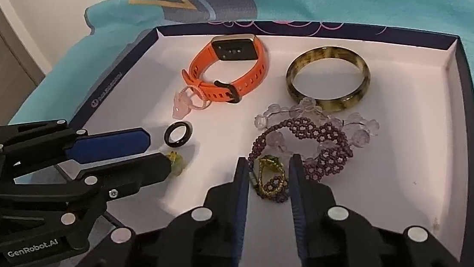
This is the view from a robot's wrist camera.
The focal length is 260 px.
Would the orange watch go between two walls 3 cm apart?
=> no
